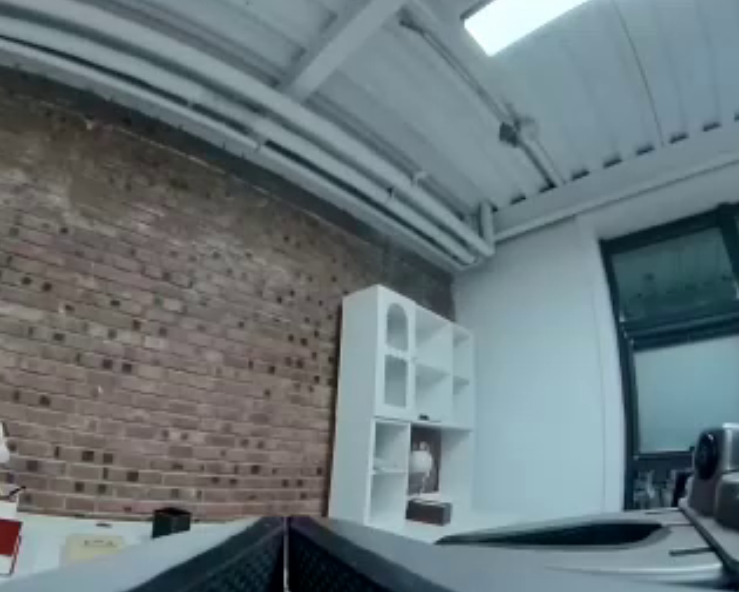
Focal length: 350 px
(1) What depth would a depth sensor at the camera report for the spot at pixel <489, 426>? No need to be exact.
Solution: The depth of the spot at pixel <489, 426> is 8 feet.
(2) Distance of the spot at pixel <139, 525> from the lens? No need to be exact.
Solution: From where the picture was taken, the spot at pixel <139, 525> is about 3 feet away.
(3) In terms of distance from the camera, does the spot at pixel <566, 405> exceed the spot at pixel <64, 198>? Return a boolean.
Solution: true
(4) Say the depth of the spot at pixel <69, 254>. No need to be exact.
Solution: The camera is separated from the spot at pixel <69, 254> by 3 feet.
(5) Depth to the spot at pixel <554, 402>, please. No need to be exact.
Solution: The depth of the spot at pixel <554, 402> is 7 feet.
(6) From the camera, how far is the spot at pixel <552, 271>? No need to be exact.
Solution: The estimated depth of the spot at pixel <552, 271> from the camera is 8 feet.
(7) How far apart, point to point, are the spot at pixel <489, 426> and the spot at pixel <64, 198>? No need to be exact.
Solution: The real-world distance between the spot at pixel <489, 426> and the spot at pixel <64, 198> is approximately 9 feet.
